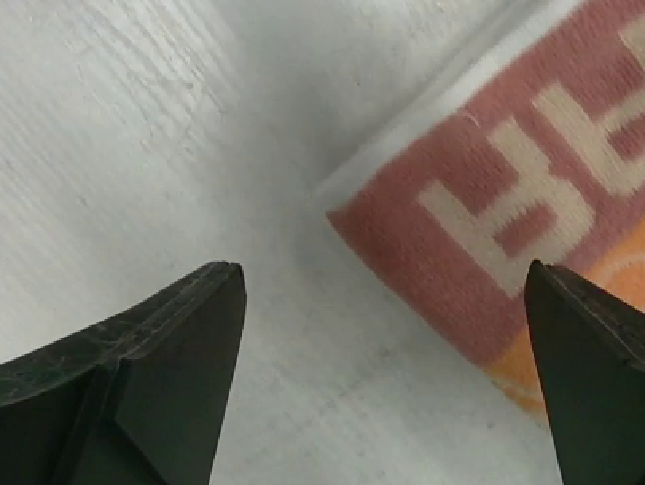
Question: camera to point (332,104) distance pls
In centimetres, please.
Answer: ~18.0 cm.

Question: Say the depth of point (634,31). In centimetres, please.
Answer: ~14.4 cm.

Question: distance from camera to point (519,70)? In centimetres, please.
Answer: ~15.0 cm.

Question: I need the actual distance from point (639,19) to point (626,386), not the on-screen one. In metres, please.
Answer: ~0.099 m.

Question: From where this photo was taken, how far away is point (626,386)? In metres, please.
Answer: ~0.088 m.

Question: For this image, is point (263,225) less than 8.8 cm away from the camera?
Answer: No.

